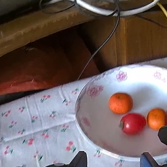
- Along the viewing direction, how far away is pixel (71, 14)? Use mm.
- The camera is 264 mm from pixel (71, 14).
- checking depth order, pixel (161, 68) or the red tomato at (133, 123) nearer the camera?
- That would be the red tomato at (133, 123).
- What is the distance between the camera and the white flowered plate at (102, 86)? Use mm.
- I'd estimate 308 mm.
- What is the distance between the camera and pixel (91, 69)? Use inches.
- 17.2 in from the camera.
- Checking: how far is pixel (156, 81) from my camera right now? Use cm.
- Looks like 30.1 cm.
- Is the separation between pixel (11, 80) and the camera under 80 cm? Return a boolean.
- True
